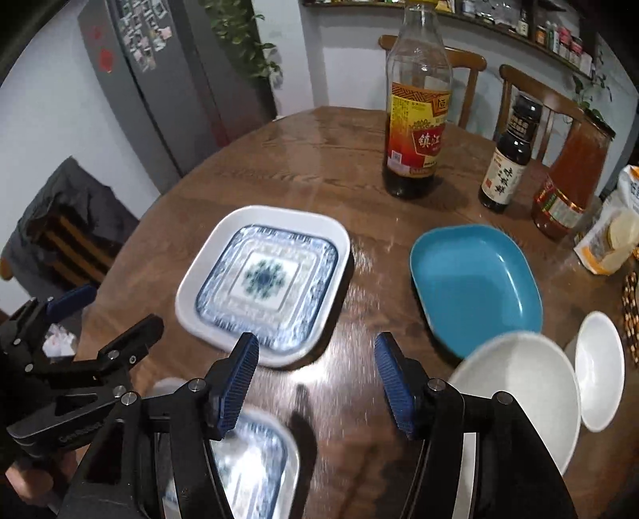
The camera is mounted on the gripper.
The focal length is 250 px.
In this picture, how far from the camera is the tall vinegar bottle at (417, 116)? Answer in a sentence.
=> The tall vinegar bottle at (417, 116) appears at a camera distance of 17.3 centimeters.
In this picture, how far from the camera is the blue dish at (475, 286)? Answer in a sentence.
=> The blue dish at (475, 286) appears at a camera distance of 20.0 centimeters.
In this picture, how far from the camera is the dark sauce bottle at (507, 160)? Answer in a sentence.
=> The dark sauce bottle at (507, 160) appears at a camera distance of 18.6 centimeters.
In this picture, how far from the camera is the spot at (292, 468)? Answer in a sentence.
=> The spot at (292, 468) appears at a camera distance of 14.2 centimeters.
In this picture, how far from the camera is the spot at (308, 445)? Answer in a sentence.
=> The spot at (308, 445) appears at a camera distance of 15.4 centimeters.
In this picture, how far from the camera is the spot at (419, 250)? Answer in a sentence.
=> The spot at (419, 250) appears at a camera distance of 20.8 centimeters.
